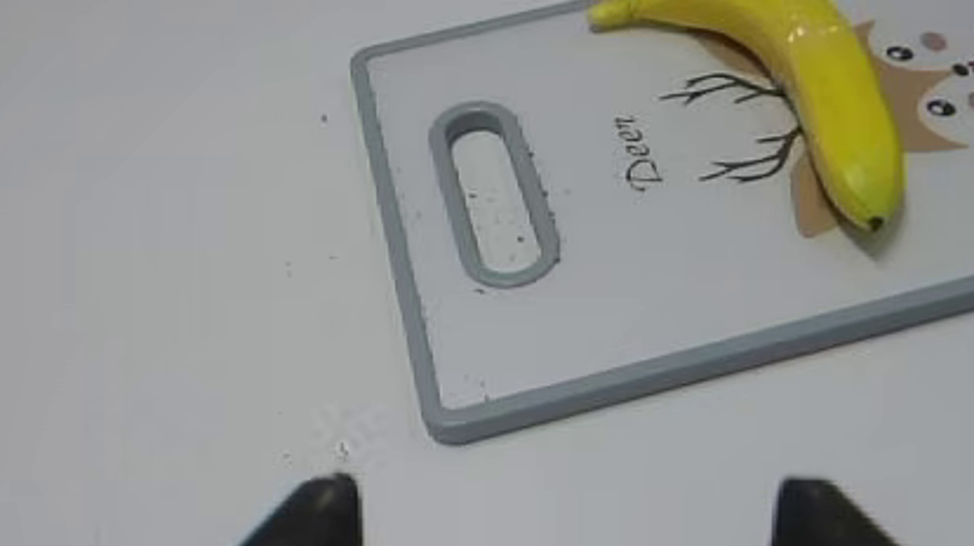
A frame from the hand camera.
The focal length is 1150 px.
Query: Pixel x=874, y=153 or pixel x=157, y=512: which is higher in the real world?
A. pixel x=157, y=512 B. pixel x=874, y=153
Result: B.
